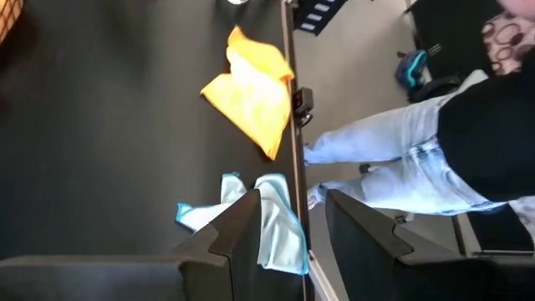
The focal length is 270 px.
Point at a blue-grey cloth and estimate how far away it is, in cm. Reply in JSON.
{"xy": [282, 252], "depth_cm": 48.5}
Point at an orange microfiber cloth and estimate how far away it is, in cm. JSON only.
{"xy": [247, 93], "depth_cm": 55.3}
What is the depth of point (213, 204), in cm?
49.5
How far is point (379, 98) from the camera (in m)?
1.933
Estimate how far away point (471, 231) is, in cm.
173.4
